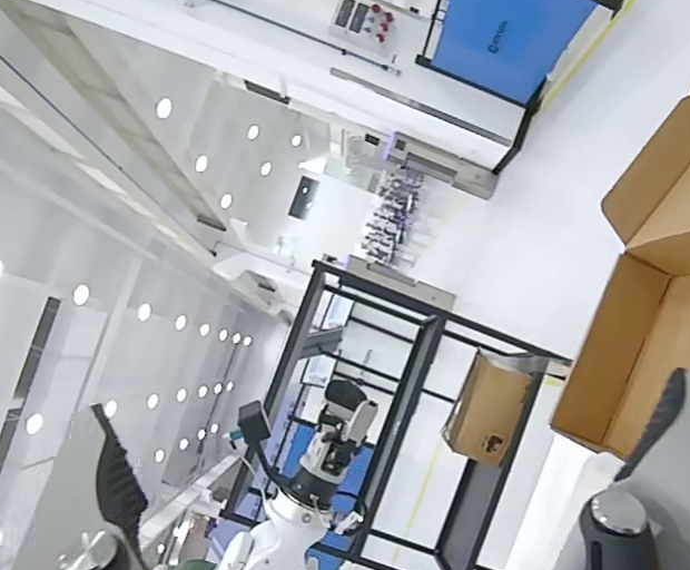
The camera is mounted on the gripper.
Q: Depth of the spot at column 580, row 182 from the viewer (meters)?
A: roughly 3.01 m
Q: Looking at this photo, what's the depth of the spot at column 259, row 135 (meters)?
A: roughly 6.45 m
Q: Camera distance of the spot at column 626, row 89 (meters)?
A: roughly 2.79 m
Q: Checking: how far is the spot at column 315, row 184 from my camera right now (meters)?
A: roughly 6.37 m
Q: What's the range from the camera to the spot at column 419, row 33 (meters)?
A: roughly 4.56 m
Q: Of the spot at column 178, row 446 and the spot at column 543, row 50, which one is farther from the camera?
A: the spot at column 178, row 446
